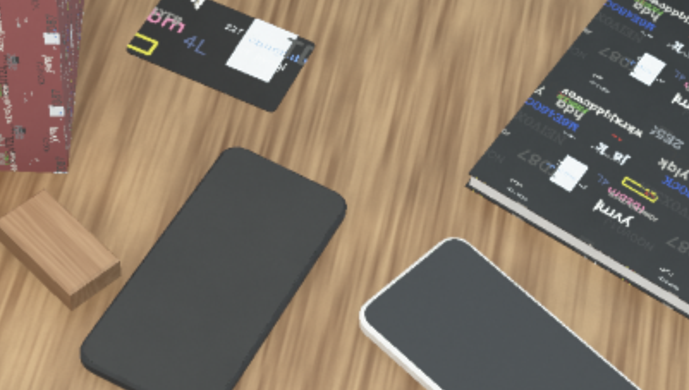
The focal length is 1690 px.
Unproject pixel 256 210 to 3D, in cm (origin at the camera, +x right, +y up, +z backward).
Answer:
(-4.3, -0.8, -83.6)

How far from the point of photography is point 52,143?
2.712 feet

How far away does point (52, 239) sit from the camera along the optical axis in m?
0.805

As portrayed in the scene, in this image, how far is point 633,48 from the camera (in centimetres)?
91.9

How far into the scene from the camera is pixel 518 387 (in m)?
0.792

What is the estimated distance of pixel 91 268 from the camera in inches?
31.40

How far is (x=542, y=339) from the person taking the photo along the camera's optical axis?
2.652ft

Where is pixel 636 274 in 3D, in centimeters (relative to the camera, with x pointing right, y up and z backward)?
(14.6, -3.9, -83.6)

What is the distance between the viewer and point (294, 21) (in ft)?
3.021

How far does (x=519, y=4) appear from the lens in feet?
3.101

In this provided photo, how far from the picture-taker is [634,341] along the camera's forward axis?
2.699 ft
